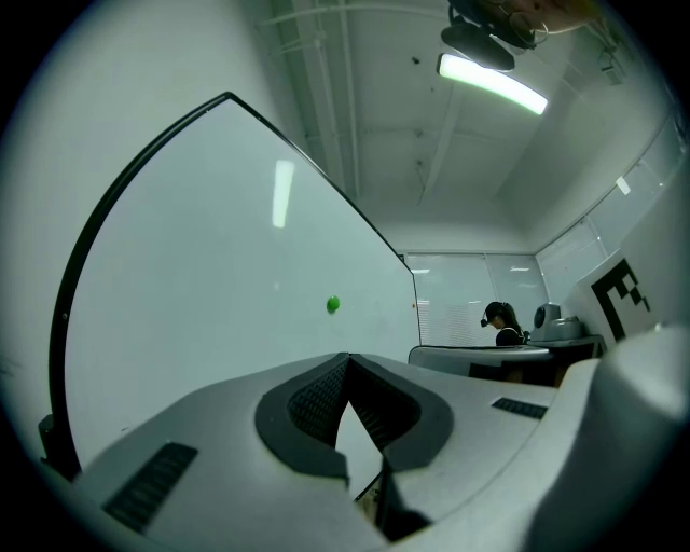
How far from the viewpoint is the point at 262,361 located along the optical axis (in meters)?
0.19

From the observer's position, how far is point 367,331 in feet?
1.40

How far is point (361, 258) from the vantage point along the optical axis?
19.24 inches

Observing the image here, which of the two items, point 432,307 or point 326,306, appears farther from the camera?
point 432,307

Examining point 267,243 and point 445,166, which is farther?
point 445,166

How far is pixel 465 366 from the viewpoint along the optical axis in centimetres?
7.7

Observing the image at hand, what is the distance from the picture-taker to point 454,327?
6.046ft

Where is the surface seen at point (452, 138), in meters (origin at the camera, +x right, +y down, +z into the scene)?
(1.458, -1.876, 1.619)

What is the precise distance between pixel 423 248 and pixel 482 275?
39.42 inches

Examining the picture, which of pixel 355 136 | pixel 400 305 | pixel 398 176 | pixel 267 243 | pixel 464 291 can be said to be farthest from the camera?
pixel 398 176

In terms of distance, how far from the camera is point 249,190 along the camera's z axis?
22.2 cm

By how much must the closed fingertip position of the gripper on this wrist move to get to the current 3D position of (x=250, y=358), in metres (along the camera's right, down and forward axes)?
(-0.132, 0.056, 0.068)

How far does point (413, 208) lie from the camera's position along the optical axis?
8.184ft

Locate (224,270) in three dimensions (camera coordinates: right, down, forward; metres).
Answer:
(-0.153, -0.005, 0.177)

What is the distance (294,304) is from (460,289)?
7.936 ft

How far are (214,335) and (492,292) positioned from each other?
9.412 ft

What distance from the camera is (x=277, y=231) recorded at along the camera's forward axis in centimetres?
25.7

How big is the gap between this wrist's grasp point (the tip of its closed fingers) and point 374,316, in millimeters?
389

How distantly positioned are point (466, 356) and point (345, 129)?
2381 mm

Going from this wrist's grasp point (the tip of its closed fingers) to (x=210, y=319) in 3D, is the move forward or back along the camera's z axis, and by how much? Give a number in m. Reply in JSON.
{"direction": "forward", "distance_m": 0.042}

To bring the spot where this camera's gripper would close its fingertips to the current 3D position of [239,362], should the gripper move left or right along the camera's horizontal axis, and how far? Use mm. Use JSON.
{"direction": "left", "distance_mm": 140}

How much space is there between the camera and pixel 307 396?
67mm

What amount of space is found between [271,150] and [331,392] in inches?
15.74

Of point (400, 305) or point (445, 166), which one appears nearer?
point (400, 305)

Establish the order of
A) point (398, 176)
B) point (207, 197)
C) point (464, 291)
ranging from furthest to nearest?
1. point (398, 176)
2. point (464, 291)
3. point (207, 197)

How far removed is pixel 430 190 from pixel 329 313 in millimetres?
2905

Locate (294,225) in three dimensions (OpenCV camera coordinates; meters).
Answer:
(-0.097, -0.091, 0.292)
